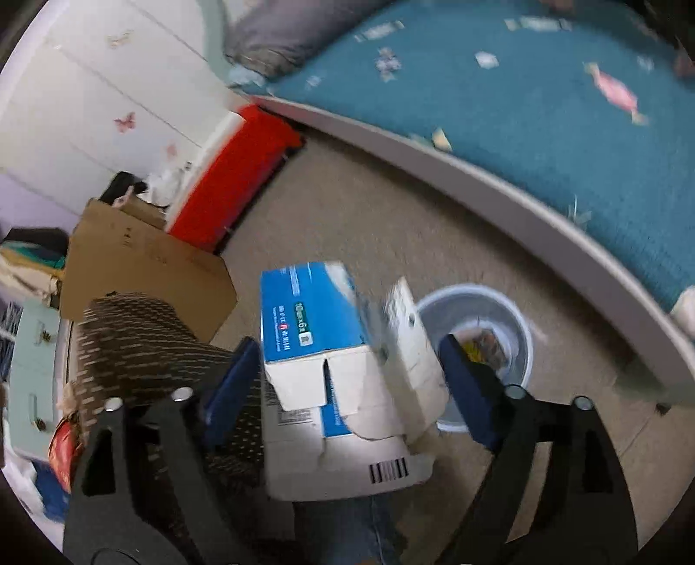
The distance from the camera to the spot at (525, 376) is 12.8 inches.
The grey waste bin near (513, 313) has a depth from the camera of 14.5 inches.
Checking the spot at (495, 295) against the spot at (517, 199), the farther from the camera turns out to be the spot at (495, 295).
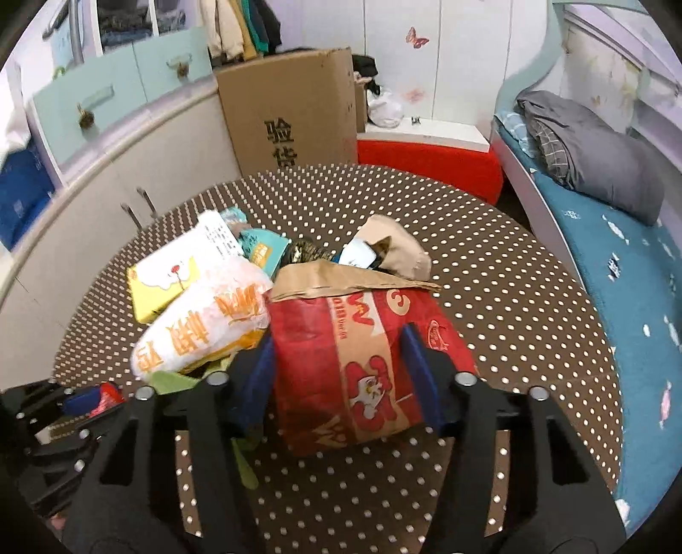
The distance from the camera to the red bench near (430, 157) is 45.8 inches.
The tall cardboard box near (290, 115) has a depth from the camera of 31.4 inches.
Checking the spot at (399, 79) against the spot at (254, 282), the farther from the camera turns out to be the spot at (399, 79).
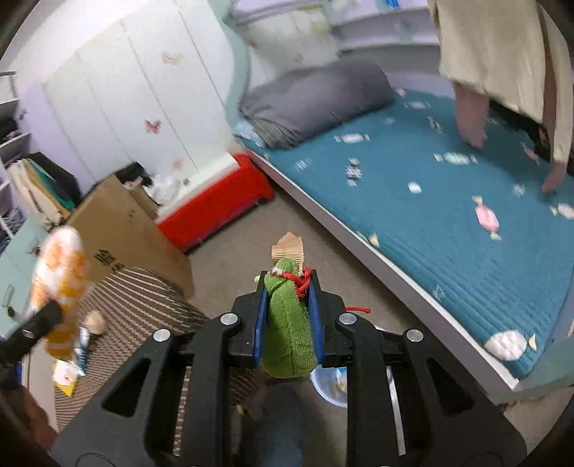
The distance from the camera to the dotted table near (144, 305) is 10.7 inches.
The spot at (111, 327) has a depth from the camera of 10.3 inches.
Checking the spot at (370, 220) against the teal bed near (448, 230), the farther from the camera turns out to be the spot at (370, 220).
